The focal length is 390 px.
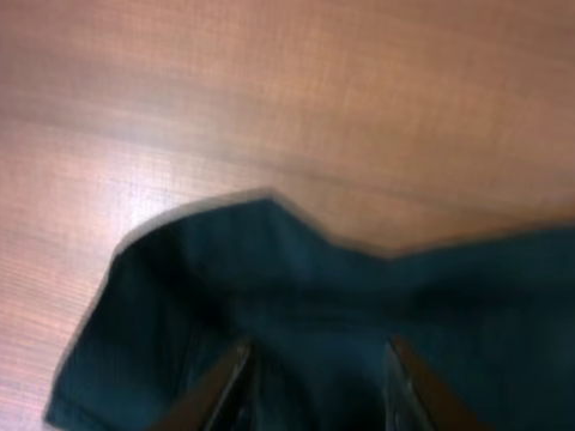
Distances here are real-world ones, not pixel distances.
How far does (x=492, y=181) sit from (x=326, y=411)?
0.589ft

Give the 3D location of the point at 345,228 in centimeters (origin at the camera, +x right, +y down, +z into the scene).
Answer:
(3.7, 0.8, 24.4)

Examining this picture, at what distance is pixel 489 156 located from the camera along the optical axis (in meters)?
0.248

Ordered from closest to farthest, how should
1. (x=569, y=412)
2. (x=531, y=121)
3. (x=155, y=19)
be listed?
(x=569, y=412)
(x=531, y=121)
(x=155, y=19)

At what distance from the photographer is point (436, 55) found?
262 millimetres

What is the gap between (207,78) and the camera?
265 millimetres

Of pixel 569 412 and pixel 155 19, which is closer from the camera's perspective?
pixel 569 412

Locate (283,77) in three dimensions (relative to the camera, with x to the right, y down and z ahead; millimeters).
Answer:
(-2, -93, 264)

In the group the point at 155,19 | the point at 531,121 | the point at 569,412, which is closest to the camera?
the point at 569,412

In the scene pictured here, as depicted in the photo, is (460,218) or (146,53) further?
(146,53)

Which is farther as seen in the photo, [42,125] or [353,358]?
[42,125]

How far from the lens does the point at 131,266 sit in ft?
0.791

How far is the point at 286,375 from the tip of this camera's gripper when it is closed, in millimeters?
150

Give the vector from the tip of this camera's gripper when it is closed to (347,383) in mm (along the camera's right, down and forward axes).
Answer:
(28, 67, 134)

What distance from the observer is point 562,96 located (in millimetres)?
254

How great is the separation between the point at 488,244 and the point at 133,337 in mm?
222

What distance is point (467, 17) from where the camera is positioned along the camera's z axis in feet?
0.874

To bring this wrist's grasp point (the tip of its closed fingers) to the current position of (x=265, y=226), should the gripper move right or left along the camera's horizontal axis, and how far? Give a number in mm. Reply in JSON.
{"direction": "left", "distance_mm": 21}

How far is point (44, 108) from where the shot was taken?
0.266m

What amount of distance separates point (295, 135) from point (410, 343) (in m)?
0.150

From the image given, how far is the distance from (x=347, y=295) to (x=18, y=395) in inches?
7.77

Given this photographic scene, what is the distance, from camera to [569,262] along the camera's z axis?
0.232m

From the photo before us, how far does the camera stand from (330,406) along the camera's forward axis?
0.228m

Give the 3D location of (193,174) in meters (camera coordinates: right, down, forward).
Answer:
(-0.059, -0.026, 0.254)

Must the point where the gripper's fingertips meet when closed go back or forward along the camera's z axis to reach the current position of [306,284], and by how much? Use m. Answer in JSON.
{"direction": "forward", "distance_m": 0.143}

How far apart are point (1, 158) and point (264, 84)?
0.564 ft

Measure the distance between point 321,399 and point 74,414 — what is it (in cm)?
14.0
